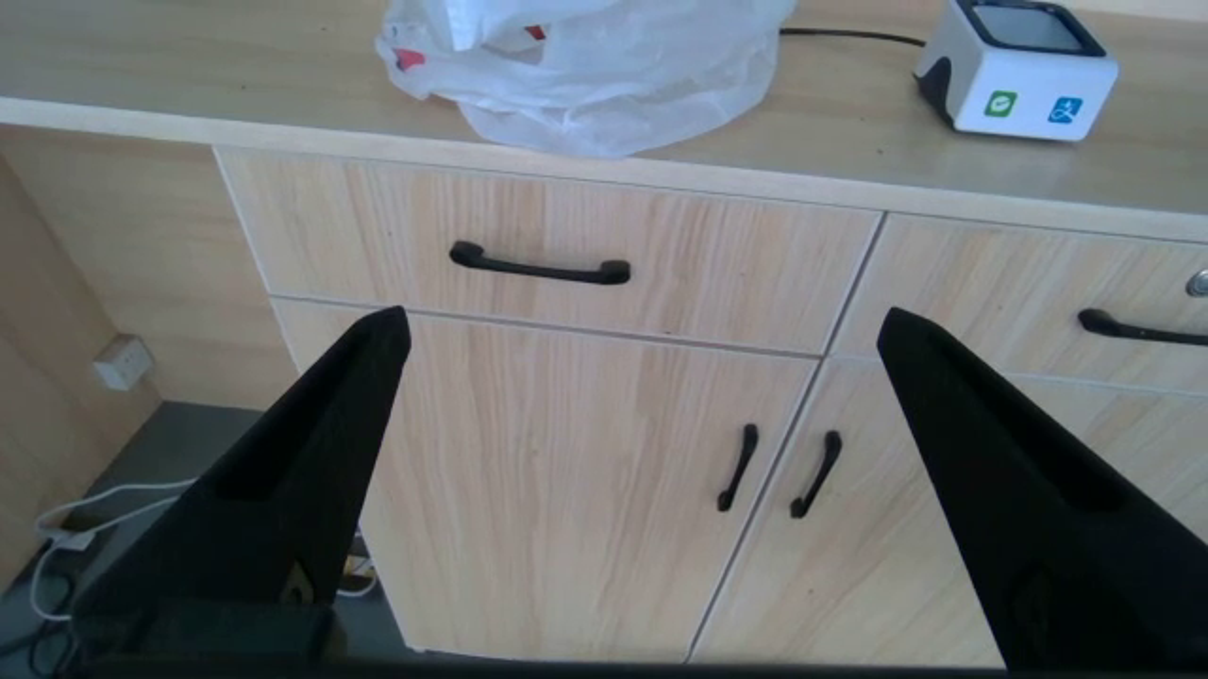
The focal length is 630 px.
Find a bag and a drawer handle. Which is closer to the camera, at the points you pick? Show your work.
Bag: at (606, 78), depth ≈ 36.5 cm
Drawer handle: at (467, 253), depth ≈ 44.8 cm
Comparison: 36.5 < 44.8
Closer: bag
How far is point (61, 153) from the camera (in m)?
0.981
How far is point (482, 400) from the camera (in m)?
0.574
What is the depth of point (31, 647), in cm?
105.9
